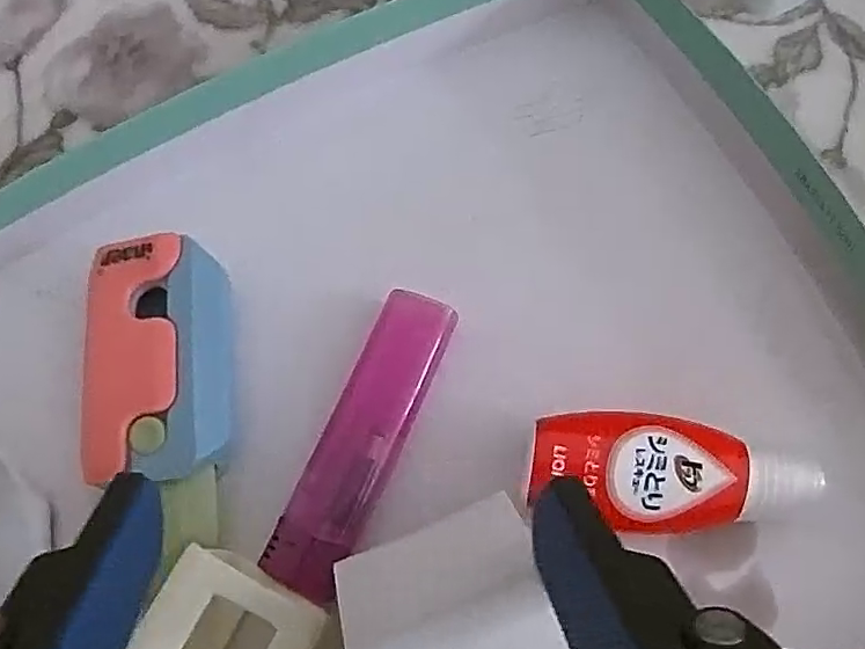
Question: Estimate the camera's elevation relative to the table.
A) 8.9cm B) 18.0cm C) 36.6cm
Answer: B

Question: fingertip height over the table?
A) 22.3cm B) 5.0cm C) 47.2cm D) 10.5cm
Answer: B

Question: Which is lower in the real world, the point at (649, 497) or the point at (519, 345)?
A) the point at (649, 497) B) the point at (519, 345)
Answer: B

